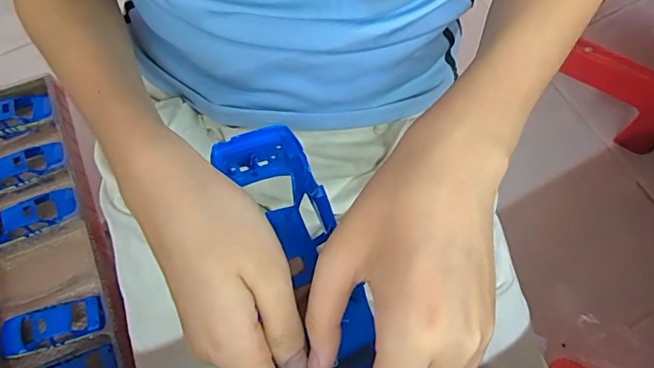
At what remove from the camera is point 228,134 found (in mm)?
347

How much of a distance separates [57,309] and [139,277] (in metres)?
0.274

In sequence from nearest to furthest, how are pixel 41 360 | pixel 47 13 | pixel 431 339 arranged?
1. pixel 431 339
2. pixel 47 13
3. pixel 41 360

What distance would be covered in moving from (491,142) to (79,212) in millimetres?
576

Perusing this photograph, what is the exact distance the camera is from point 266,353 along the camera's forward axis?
195 mm

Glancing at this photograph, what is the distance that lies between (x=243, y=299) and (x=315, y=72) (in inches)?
7.40

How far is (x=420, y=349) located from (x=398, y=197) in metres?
0.056

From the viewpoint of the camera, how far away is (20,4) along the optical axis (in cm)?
28.5

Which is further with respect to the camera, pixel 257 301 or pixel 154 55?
pixel 154 55

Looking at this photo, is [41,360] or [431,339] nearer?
[431,339]

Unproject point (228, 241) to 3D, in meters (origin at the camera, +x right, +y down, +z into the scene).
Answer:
(-0.040, 0.023, 0.186)

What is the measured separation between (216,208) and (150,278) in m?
0.224

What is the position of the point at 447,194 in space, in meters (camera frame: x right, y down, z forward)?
(0.047, 0.004, 0.186)

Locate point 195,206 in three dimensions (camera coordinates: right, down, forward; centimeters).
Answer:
(-5.5, 0.9, 18.7)

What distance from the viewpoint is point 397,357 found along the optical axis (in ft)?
0.548

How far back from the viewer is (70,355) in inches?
21.83

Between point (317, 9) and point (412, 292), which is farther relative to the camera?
point (317, 9)

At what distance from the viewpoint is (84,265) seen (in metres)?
0.617

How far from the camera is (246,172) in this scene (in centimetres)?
26.1

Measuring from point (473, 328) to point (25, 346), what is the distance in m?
0.597

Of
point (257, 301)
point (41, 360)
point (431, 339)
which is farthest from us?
point (41, 360)

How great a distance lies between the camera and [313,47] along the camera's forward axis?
1.025 ft

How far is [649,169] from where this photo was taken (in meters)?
1.075
